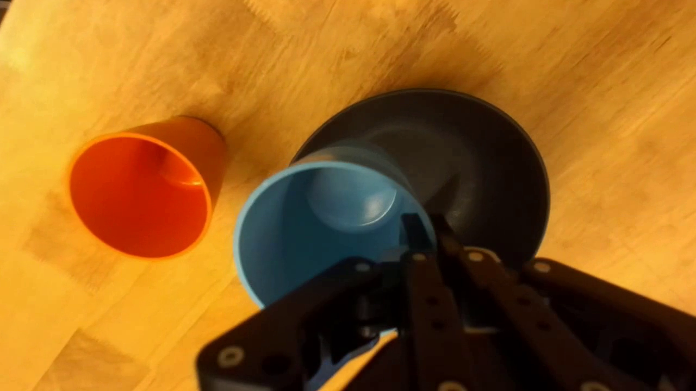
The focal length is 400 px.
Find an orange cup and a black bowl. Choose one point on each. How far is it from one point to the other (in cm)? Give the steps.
Orange cup: at (148, 169), depth ≈ 28.8 cm
Black bowl: at (463, 150), depth ≈ 28.7 cm
Difference in the image plane ≈ 22.7 cm
Depth difference = 28.8 - 28.7 = 0.1 cm
Straight-line distance = sqrt(difference in the image plane^2 + depth difference^2) = sqrt(22.7^2 + 0.1^2) = 22.7 cm
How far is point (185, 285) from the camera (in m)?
0.342
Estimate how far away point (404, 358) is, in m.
0.086
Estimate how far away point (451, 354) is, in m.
0.077
